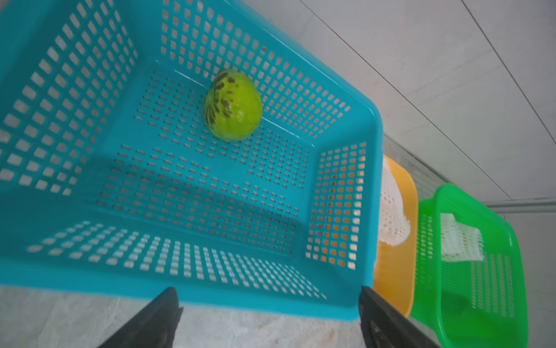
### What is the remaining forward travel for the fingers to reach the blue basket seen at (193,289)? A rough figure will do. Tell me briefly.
Estimated 3 centimeters.

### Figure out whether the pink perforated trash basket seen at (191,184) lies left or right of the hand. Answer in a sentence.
No pink perforated trash basket in view, so I can't say.

